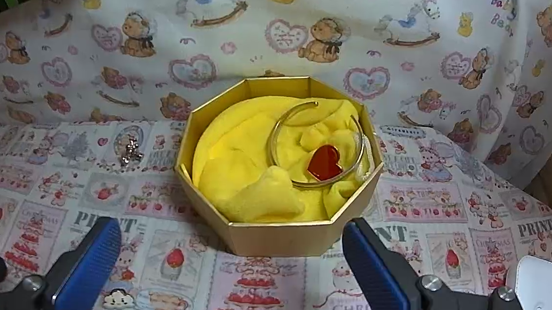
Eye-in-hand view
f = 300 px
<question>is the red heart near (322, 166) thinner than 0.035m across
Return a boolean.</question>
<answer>true</answer>
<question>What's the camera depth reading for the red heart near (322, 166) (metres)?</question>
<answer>0.171</answer>
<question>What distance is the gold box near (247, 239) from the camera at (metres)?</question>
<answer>0.146</answer>
